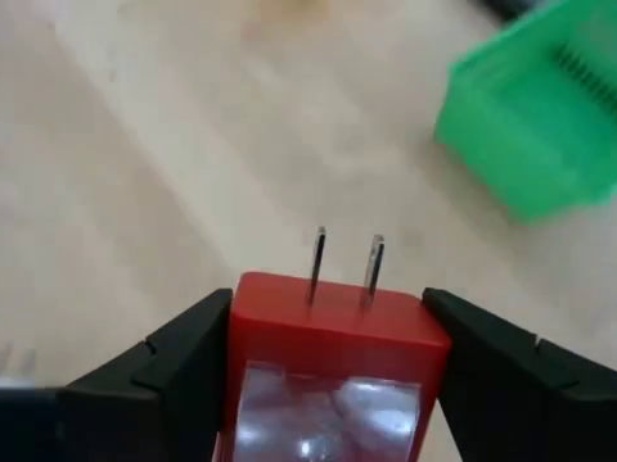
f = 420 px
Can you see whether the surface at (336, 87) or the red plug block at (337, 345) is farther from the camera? The surface at (336, 87)
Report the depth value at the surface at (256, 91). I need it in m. About 0.280 m
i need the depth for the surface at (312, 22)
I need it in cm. About 31.3 cm
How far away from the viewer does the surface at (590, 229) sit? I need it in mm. About 283 mm
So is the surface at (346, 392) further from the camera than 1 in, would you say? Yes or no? Yes
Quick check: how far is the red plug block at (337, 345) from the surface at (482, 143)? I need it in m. About 0.212 m
